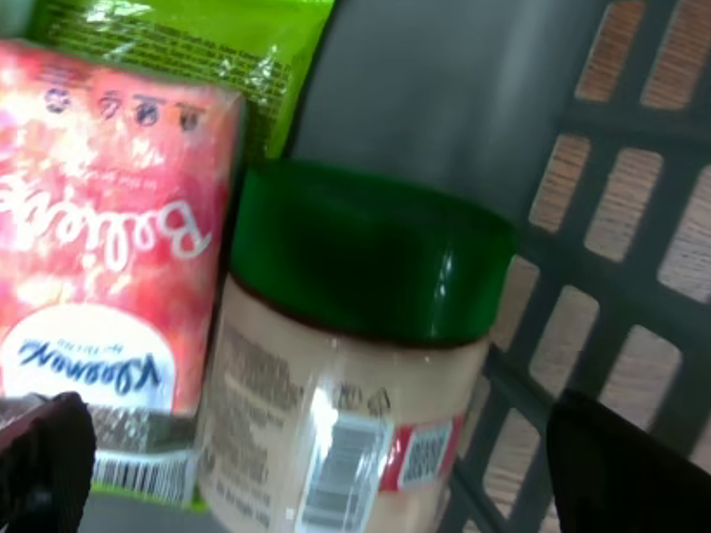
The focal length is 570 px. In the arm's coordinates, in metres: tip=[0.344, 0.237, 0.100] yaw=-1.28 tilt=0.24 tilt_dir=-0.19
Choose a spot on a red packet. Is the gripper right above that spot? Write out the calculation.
Red packet: at (101, 143)
Where the gripper would land: (311, 370)
Error right in the image ≈ -0.042 m
Error up in the image ≈ 0.043 m
Image right, in the arm's axes = (cos(yaw), sin(yaw)) = (cos(-1.28), sin(-1.28)) = (0.287, -0.958)
Image up, in the arm's axes = (-sin(yaw), cos(yaw)) = (0.958, 0.287)
Move = error right × image right + error up × image up = -0.042 × (0.287, -0.958) + 0.043 × (0.958, 0.287) = (0.029, 0.053) m
New position = tip + move = (0.344, 0.237) + (0.029, 0.053) = (0.373, 0.290) m
Length of the move = √(0.029² + 0.053²) = 0.060 m
Lined up (within 0.02 m)? 0.060 ≥ 0.02, so no
